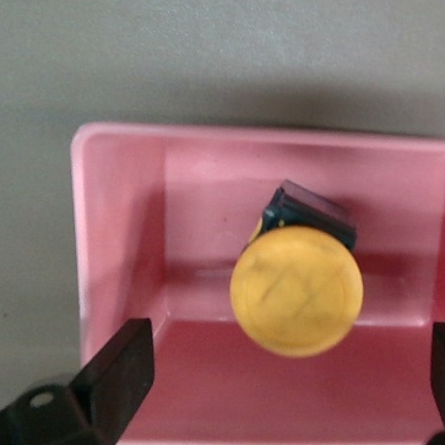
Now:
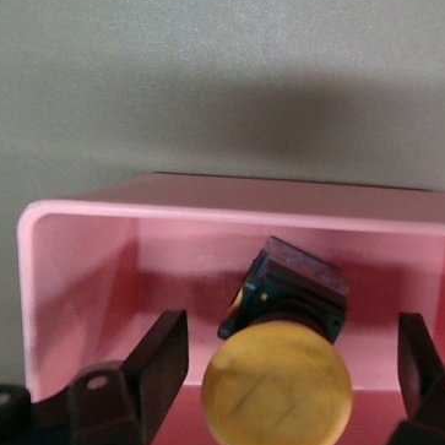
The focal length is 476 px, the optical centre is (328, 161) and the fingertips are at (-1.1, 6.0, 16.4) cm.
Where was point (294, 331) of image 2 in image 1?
[310, 233]
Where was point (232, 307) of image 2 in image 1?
[253, 232]
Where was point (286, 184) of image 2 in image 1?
[296, 129]
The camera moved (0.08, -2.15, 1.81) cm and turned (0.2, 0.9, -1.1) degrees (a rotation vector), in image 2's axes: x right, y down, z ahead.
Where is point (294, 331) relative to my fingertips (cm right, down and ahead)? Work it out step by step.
Match in image 1: (310, 233)
Lens distortion: small
Corrected for the turn = (310, 233) rotated by (-0.2, -0.9, 1.1) degrees = (301, 234)
Shift in y = 234 - 331 = -97 px
Pixels from centre = 234 - 161 = 73 px
Depth = (focal length * move down - pixels from centre * move ahead) / shift = (476 * (-2.15) - 73 * 1.81) / (-97) = (-1023.4 - 132.13) / (-97) = -1155.53 / (-97) = 11.9 cm
Right of the camera = (x - centre x) * depth / focal length = (294 - 328) * 11.9 / 476 = -0.9 cm
Down from the camera = (y - centre y) * depth / focal length = (331 - 161) * 11.9 / 476 = 4.2 cm
Offset = (right, down, depth) - fingertips = (-0.9, 4.2, 11.9) - (-1.1, 6.0, 16.4) = (0.2, -1.8, -4.5) cm
Would closing now pinch that exact spot? no
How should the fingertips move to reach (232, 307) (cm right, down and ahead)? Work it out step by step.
Match in image 1: (253, 232)
Lens distortion: small
Corrected for the turn = (253, 232) rotated by (-0.2, -0.9, 1.1) degrees = (244, 232)
Shift in y = 232 - 307 = -75 px
Pixels from centre = 232 - 161 = 71 px
Depth = (focal length * move down - pixels from centre * move ahead) / shift = (476 * (-2.15) - 71 * 1.81) / (-75) = (-1023.4 - 128.51) / (-75) = -1151.91 / (-75) = 15.4 cm
Right of the camera = (x - centre x) * depth / focal length = (232 - 328) * 15.4 / 476 = -3.1 cm
Down from the camera = (y - centre y) * depth / focal length = (307 - 161) * 15.4 / 476 = 4.7 cm
Offset = (right, down, depth) - fingertips = (-3.1, 4.7, 15.4) - (-1.1, 6.0, 16.4) = (-2.0, -1.3, -1.0) cm
Would closing now pinch that exact spot? maybe
